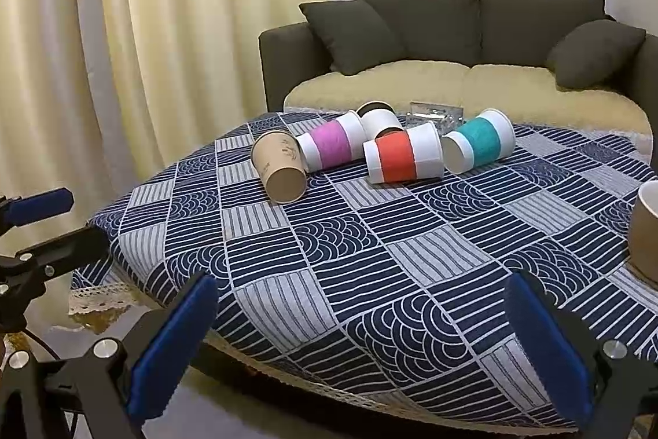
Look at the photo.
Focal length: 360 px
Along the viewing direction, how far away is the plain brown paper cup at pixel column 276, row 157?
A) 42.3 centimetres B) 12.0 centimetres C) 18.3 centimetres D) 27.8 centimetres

A

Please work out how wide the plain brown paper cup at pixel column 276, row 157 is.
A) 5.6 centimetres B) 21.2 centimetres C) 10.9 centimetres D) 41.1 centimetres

A

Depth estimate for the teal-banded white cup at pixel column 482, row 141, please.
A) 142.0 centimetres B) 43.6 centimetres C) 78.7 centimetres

B

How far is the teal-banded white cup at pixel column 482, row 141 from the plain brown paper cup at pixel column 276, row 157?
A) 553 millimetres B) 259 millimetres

B

